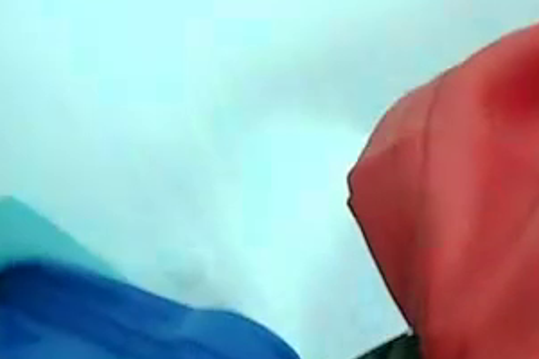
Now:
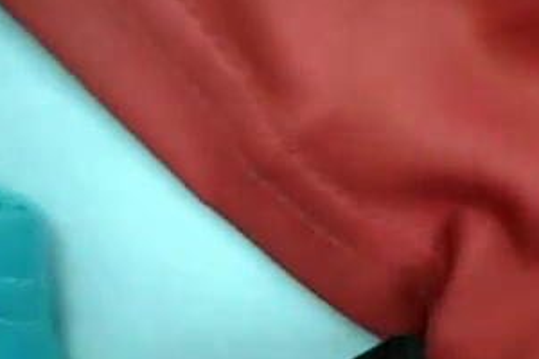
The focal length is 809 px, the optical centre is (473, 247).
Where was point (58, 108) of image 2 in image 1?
out of view
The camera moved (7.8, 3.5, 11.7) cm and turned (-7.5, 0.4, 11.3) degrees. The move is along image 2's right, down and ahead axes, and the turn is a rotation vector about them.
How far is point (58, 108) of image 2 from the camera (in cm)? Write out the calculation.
Match in image 1: out of view, so can't triangulate
Estimated depth ≈ 11.1 cm
